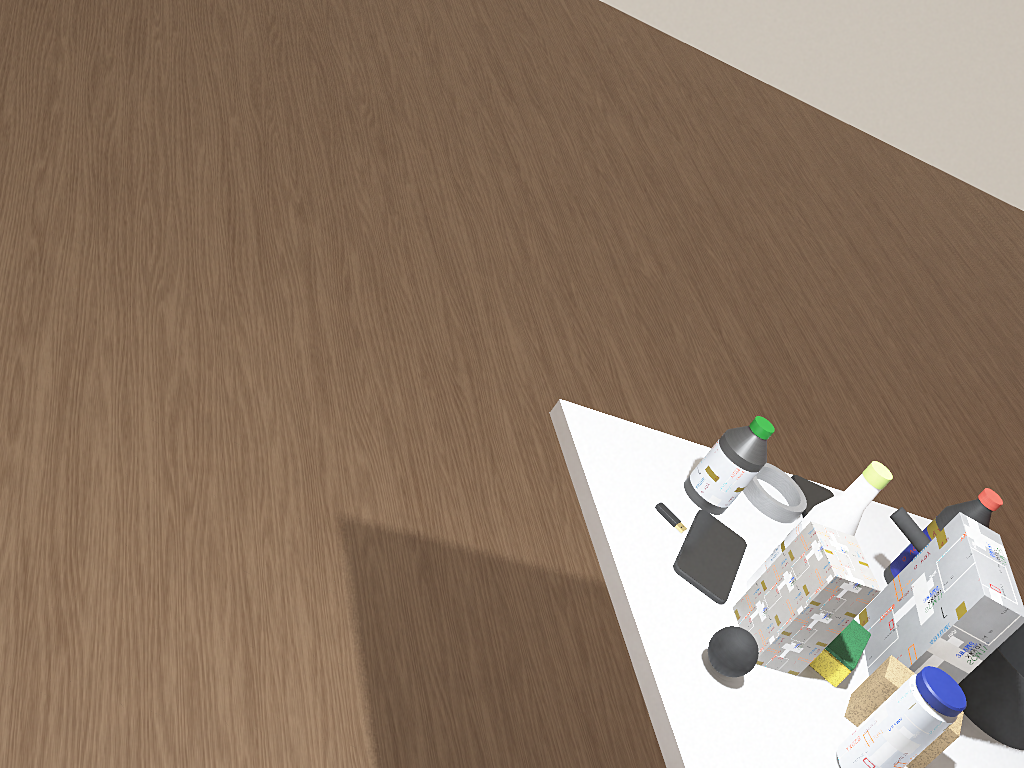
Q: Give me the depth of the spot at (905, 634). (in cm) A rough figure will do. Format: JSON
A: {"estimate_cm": 167}
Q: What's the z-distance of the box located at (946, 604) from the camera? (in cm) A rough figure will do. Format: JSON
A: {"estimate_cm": 162}
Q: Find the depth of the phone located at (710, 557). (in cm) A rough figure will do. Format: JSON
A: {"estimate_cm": 170}
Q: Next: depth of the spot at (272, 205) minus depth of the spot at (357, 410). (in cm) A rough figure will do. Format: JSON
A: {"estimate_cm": 44}
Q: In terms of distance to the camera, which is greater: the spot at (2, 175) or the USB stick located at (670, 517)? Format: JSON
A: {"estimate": "spot at (2, 175)"}
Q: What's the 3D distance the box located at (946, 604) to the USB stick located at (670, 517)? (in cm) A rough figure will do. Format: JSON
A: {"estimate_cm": 35}
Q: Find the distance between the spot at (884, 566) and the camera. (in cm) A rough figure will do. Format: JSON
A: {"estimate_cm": 194}
